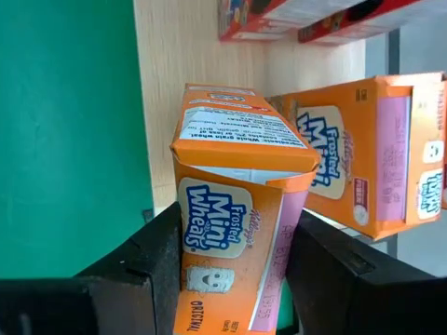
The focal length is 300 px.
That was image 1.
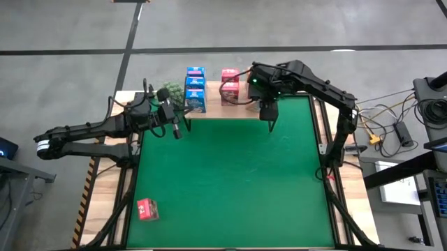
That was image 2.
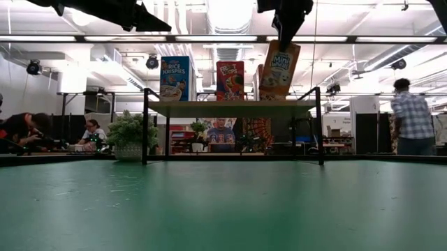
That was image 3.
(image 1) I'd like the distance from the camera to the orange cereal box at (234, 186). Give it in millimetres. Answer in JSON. {"answer_mm": 82}
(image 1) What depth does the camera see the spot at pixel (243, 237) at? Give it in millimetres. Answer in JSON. {"answer_mm": 87}
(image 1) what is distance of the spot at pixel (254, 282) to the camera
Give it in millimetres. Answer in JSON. {"answer_mm": 94}
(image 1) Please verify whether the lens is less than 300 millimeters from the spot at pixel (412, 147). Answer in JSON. {"answer": true}
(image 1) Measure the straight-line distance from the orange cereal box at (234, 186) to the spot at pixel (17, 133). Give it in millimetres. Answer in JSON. {"answer_mm": 324}
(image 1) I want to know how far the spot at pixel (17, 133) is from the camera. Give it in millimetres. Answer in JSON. {"answer_mm": 312}
